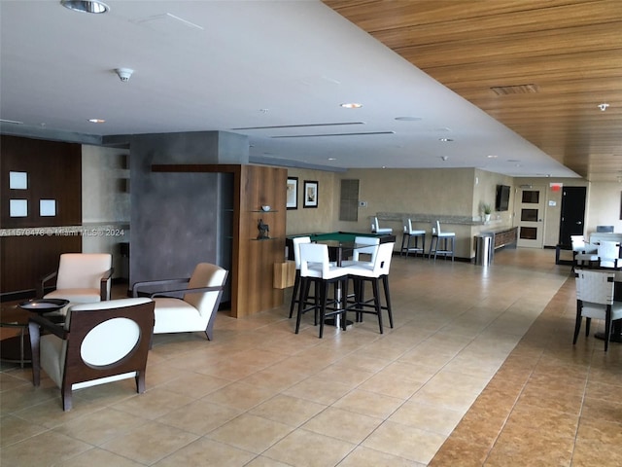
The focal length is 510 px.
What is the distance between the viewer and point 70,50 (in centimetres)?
304

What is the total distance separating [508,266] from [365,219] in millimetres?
4190

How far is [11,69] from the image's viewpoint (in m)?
3.53

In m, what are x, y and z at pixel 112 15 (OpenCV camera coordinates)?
(-0.95, -1.04, 2.41)

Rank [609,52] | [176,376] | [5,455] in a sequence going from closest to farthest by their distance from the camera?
[609,52], [5,455], [176,376]

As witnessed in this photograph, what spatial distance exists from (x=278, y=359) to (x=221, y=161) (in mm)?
3079

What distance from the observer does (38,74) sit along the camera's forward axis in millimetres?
3668

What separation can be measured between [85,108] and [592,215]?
16084mm

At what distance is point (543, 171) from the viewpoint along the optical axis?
1388cm

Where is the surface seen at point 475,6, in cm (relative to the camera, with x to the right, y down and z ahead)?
(58, -80, 179)

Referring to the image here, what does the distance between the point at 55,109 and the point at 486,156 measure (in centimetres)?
725

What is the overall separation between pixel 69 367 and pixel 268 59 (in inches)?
97.8

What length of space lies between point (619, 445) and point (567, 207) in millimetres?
15263

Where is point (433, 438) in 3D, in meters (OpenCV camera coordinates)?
(0.81, 1.34, 3.33)

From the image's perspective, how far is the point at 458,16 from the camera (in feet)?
6.22

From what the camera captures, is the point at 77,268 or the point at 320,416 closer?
the point at 320,416

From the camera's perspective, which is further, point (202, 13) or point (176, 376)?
point (176, 376)

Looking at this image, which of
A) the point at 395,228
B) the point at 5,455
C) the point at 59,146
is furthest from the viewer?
the point at 395,228

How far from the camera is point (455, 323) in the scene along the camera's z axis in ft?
21.2

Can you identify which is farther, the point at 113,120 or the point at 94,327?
the point at 113,120

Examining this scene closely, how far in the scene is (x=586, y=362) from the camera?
16.5 ft

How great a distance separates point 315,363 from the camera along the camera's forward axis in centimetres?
477

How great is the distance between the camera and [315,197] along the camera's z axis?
567 inches
